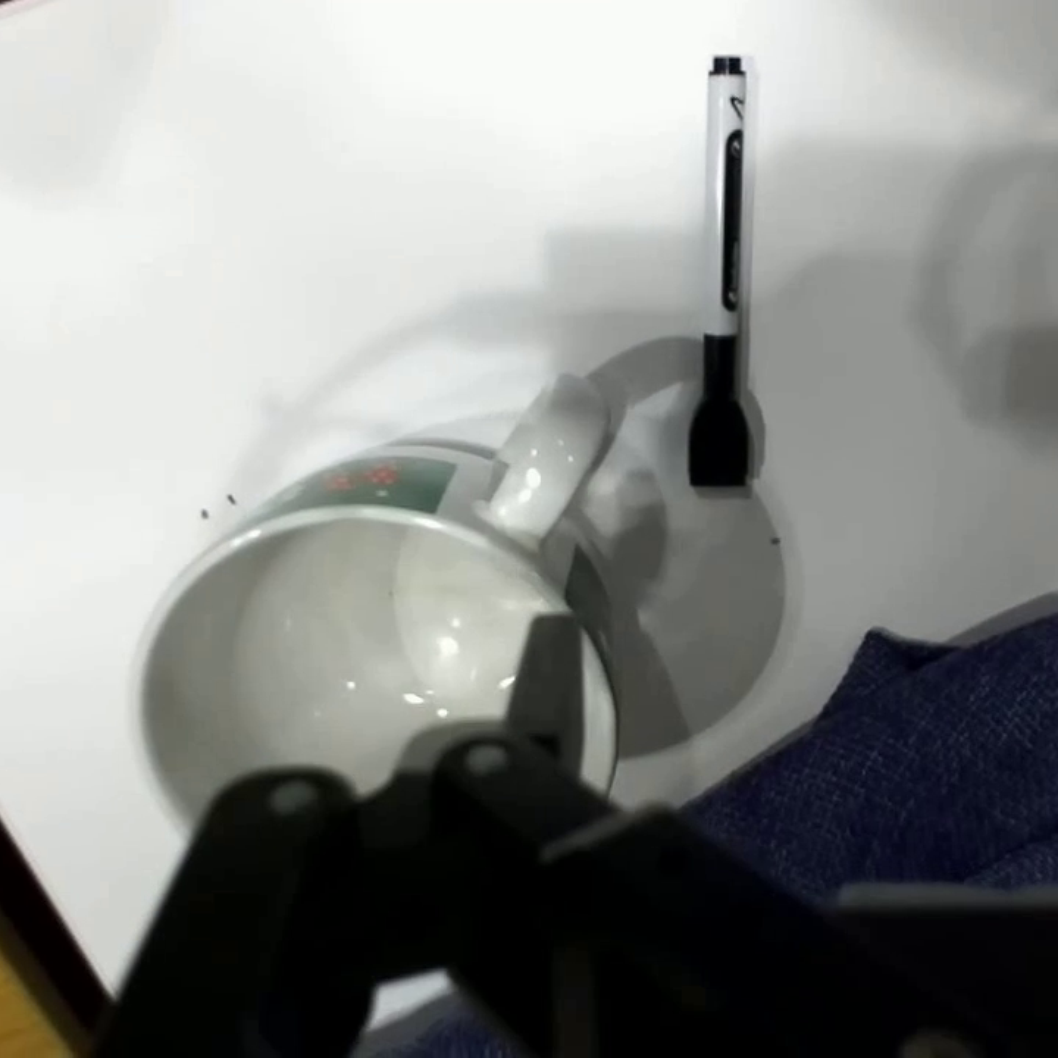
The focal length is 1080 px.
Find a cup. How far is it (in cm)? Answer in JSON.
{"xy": [335, 634], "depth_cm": 30.8}
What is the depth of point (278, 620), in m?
0.29
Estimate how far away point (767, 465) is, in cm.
33.0
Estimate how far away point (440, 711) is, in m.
0.33
